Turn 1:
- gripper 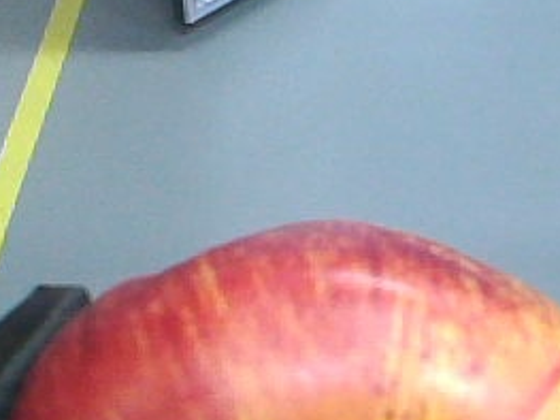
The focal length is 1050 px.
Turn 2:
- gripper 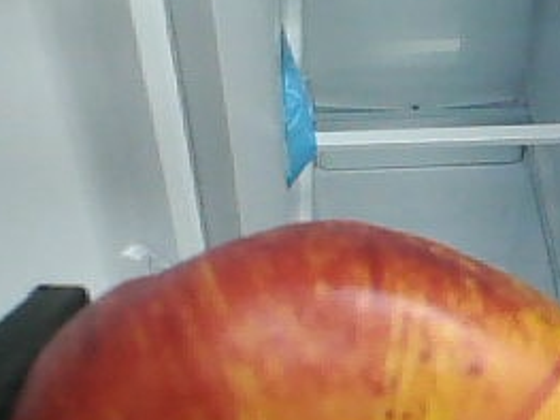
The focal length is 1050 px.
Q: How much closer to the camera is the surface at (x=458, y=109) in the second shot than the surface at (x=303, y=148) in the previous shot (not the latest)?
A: 39 cm
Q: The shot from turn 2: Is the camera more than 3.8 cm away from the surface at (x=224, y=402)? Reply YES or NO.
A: YES
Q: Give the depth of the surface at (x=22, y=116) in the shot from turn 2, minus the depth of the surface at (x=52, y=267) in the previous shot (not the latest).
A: -107 cm
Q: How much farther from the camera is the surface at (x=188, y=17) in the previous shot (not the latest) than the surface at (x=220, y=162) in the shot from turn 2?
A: 120 cm
